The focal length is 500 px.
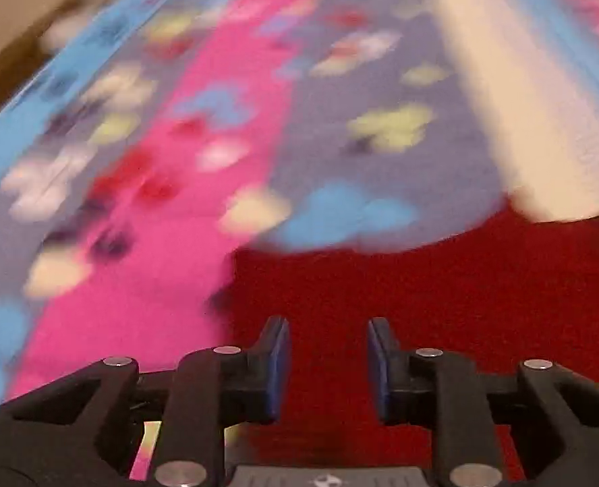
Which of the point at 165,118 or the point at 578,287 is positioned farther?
the point at 165,118

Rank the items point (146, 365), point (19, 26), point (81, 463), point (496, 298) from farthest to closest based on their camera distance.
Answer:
point (19, 26)
point (496, 298)
point (146, 365)
point (81, 463)

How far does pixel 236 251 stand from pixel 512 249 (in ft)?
0.592

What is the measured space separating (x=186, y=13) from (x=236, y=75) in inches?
7.89

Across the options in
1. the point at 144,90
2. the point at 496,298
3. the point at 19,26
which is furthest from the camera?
the point at 19,26

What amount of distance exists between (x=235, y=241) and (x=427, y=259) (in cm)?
12.1

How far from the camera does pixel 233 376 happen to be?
102mm

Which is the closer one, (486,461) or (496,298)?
(486,461)

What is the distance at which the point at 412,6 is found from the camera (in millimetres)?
724

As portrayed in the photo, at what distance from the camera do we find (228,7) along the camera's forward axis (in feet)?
2.088

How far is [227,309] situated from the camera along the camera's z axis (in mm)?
281

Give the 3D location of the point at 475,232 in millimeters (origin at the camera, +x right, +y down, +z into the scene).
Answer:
(117, -7, 321)

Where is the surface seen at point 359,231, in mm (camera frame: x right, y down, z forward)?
(40, -8, 339)

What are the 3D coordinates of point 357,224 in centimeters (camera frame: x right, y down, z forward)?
(4.0, -1.3, 34.4)

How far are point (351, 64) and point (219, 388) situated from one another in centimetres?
50.6

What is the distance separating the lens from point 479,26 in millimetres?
700

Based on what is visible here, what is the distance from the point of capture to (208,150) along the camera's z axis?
0.389 metres

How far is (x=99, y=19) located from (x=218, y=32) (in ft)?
0.582

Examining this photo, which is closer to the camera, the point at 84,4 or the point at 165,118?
the point at 165,118

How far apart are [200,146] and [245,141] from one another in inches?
1.49

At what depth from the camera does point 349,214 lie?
0.351 m

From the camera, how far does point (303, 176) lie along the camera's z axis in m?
0.376

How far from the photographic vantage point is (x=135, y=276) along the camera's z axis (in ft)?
0.950
